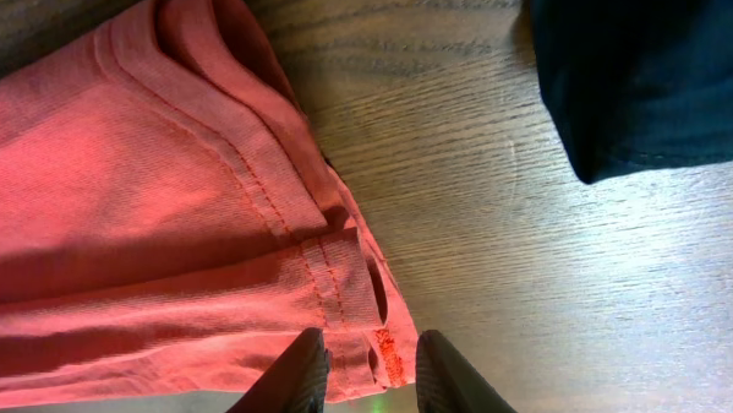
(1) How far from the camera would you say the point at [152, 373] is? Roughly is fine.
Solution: 217 millimeters
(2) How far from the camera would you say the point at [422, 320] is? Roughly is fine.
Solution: 184 millimeters
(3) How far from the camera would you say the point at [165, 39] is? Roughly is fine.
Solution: 85 millimeters
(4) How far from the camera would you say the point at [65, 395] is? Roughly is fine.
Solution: 247 millimeters
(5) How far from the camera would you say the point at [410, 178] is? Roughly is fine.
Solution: 125 millimeters
